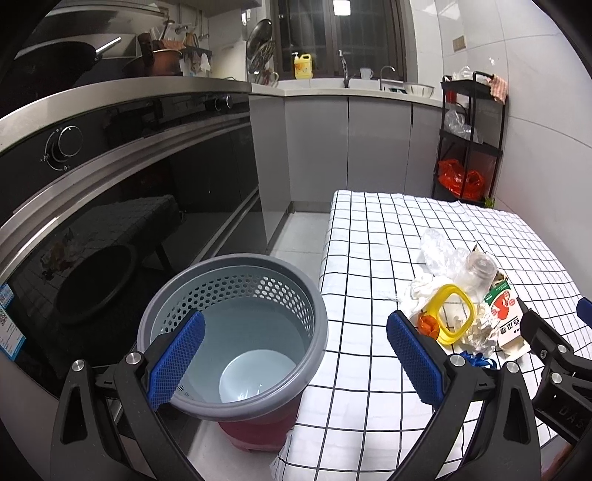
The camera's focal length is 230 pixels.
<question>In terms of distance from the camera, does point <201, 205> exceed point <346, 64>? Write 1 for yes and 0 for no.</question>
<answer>0</answer>
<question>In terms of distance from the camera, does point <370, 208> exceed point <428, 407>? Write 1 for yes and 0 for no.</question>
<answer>1</answer>
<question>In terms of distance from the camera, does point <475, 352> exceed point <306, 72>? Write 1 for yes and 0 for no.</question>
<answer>0</answer>
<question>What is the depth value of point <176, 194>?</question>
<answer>41.4cm</answer>
